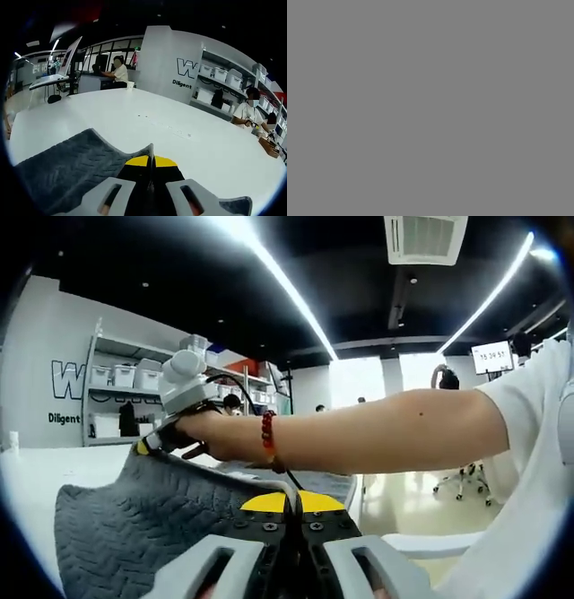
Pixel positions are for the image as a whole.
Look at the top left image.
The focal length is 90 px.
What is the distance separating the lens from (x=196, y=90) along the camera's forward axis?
204.5cm

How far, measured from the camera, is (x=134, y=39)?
9.544ft

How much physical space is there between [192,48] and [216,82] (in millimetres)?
1100

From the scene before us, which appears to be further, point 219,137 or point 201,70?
point 201,70

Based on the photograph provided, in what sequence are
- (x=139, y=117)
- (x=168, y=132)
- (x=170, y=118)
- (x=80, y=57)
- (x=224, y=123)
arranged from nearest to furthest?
(x=168, y=132) → (x=139, y=117) → (x=170, y=118) → (x=224, y=123) → (x=80, y=57)

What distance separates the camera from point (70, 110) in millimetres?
299

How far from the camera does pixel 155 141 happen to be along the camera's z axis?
0.270m

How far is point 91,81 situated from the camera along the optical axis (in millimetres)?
1874

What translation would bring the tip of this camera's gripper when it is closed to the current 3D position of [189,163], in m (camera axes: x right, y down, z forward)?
(0.094, 0.077, 0.078)

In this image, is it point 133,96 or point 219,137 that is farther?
point 133,96

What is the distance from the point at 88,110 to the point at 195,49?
2.743m

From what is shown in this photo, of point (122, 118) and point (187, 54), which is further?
point (187, 54)

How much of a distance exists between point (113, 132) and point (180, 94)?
2.443m

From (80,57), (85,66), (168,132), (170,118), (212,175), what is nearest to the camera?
(212,175)

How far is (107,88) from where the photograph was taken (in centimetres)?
195.7

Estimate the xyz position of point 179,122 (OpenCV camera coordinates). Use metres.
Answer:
(0.143, 0.049, 0.433)

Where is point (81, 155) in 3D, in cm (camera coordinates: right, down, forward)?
(-14.0, 9.0, 14.5)

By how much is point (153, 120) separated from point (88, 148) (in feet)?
0.937

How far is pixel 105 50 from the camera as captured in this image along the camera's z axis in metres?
3.537

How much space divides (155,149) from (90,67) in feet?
18.836

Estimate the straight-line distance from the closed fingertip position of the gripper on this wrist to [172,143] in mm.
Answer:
166

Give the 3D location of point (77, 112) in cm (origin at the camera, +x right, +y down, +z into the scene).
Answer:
(-29.3, 0.0, 30.2)

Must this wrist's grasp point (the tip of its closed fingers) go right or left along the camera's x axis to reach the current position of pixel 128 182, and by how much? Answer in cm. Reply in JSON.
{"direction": "left", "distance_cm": 2.6}

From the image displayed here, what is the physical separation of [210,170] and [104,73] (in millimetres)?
2353

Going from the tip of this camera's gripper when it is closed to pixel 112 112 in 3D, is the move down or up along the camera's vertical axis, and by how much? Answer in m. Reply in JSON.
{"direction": "up", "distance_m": 0.055}

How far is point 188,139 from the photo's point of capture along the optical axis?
312 mm

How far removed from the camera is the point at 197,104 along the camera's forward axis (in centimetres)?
216.8
